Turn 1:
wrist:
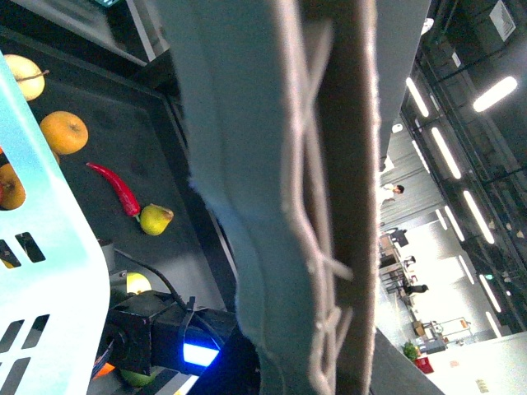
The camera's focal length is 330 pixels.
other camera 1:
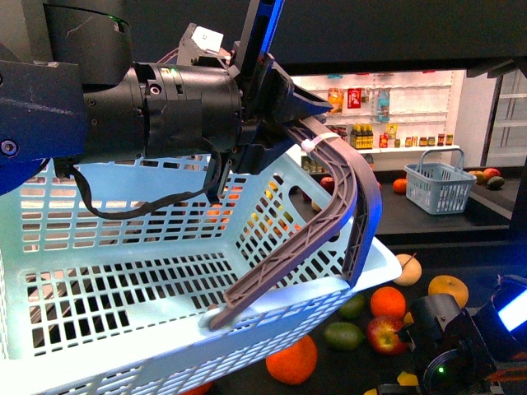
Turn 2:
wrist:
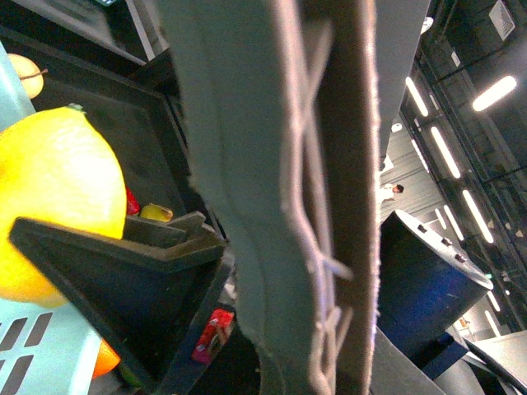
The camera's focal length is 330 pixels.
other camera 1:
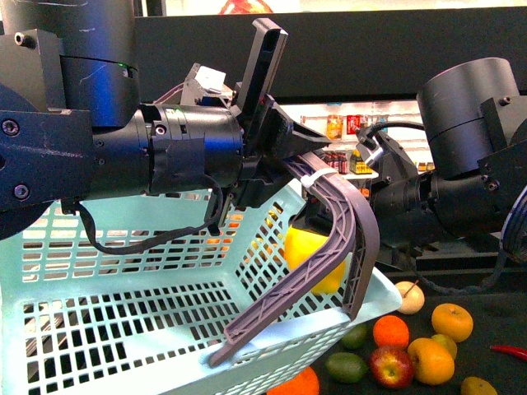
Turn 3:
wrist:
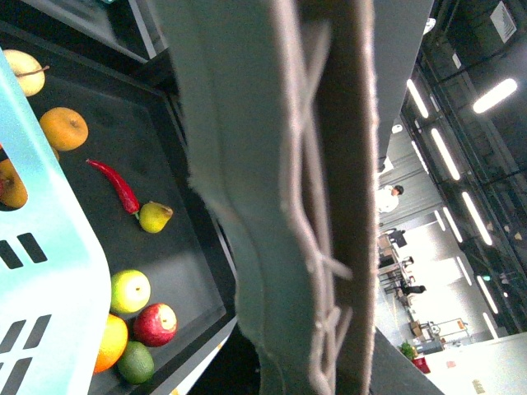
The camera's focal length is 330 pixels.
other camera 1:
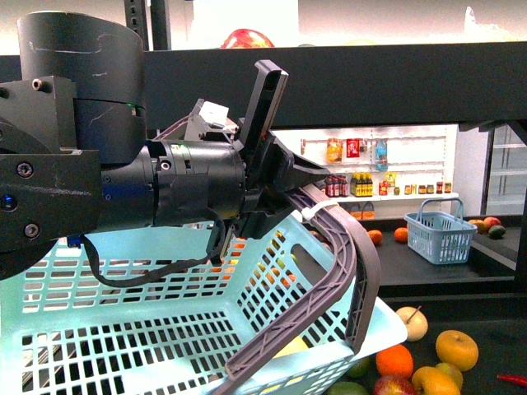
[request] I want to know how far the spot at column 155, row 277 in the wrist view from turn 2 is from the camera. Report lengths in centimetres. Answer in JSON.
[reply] {"value_cm": 12.1}
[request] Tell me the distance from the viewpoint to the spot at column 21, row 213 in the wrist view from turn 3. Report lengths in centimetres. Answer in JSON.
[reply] {"value_cm": 21.3}
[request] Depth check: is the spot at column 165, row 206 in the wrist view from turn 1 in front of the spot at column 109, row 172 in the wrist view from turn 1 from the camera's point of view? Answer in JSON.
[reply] {"value": false}
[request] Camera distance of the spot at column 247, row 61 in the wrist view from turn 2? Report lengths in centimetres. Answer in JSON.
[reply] {"value_cm": 4.2}
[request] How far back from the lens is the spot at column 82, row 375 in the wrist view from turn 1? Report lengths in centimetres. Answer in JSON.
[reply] {"value_cm": 17.4}
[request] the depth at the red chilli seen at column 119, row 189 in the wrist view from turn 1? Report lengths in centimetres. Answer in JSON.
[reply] {"value_cm": 69.4}
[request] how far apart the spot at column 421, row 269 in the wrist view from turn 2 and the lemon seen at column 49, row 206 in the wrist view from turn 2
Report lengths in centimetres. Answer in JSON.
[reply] {"value_cm": 16.0}
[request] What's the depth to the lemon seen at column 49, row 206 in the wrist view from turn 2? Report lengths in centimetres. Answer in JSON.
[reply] {"value_cm": 12.3}
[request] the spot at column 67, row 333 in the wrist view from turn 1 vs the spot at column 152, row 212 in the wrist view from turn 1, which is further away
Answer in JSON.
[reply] {"value": "spot at column 152, row 212 in the wrist view from turn 1"}
